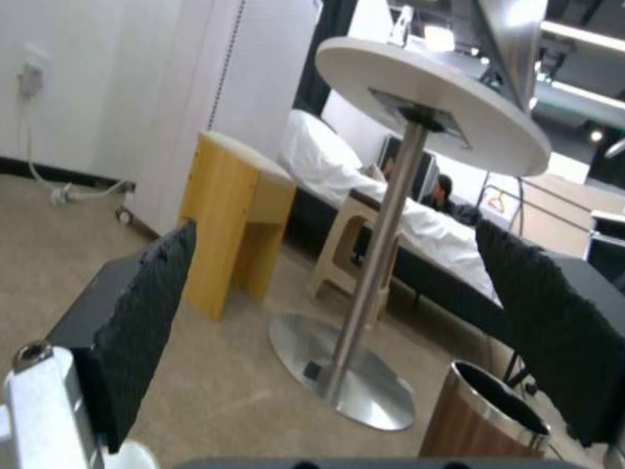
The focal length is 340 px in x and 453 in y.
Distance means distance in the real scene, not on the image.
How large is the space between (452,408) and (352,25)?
10.963 feet

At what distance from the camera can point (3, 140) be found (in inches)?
51.41

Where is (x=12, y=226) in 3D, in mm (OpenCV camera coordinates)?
(-926, -19, 1042)

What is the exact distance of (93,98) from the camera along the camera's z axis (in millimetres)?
1542

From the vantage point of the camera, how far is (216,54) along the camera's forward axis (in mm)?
1264

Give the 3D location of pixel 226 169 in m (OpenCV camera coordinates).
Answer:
(-0.273, -0.156, 1.081)

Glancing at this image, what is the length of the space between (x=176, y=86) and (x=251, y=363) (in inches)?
34.07

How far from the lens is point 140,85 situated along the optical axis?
1.718 metres

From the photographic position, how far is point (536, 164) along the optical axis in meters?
0.989

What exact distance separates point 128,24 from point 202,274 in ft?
3.496

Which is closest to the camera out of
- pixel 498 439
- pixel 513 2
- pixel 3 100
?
pixel 498 439

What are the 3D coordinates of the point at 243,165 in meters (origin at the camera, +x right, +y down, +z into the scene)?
(-0.215, -0.161, 1.060)

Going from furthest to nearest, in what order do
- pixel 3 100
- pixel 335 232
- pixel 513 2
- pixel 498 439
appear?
pixel 335 232 > pixel 3 100 > pixel 513 2 > pixel 498 439

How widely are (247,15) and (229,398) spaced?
1.016m

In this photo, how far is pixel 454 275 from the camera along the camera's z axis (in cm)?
206.2

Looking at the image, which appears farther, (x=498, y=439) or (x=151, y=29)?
(x=151, y=29)

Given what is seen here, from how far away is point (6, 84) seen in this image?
1259 mm

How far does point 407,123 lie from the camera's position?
4.132 feet

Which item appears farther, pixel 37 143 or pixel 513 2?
pixel 37 143

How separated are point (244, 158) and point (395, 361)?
1.009 meters

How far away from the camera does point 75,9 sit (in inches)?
54.27

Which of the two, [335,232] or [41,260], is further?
[335,232]

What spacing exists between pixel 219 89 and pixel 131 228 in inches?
23.76
